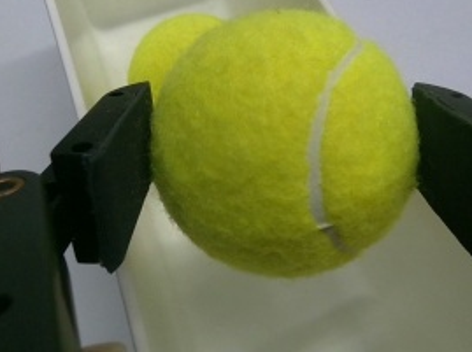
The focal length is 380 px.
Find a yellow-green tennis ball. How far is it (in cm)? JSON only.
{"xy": [285, 146], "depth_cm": 8.0}
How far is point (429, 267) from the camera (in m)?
0.136
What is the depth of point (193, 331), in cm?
17.7
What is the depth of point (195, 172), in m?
0.088
